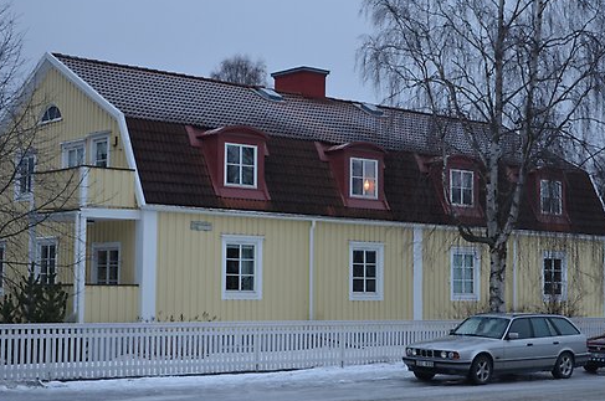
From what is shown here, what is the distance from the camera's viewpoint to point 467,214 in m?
33.0

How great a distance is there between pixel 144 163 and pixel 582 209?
16.6m

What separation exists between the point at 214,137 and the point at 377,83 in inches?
182

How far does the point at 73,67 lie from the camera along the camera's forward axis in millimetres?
30153

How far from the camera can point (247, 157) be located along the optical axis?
95.5ft

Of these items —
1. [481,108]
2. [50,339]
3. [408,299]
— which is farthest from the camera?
[408,299]

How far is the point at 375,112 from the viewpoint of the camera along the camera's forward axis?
1440 inches

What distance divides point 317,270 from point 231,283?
285 centimetres

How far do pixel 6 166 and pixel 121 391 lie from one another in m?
12.0

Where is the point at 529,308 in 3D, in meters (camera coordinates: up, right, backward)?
(-3.59, 7.55, -35.01)

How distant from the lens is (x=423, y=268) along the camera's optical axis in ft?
108

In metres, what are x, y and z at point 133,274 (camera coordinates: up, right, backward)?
(-1.94, -4.40, -27.56)

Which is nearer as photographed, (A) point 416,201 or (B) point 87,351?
(B) point 87,351

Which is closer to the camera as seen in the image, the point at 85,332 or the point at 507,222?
the point at 85,332

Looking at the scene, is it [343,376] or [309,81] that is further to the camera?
[309,81]

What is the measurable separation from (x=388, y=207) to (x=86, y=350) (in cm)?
1348

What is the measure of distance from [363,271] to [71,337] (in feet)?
42.0

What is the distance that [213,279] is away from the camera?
93.2 ft

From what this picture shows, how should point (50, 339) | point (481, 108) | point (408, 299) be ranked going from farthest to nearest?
point (408, 299) > point (481, 108) > point (50, 339)

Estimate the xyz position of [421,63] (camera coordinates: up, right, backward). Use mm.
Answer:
(3504, 3058, -27028)

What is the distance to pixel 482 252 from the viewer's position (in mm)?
33834

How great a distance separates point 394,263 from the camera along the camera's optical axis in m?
32.3

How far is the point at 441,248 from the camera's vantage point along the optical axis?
3303 cm
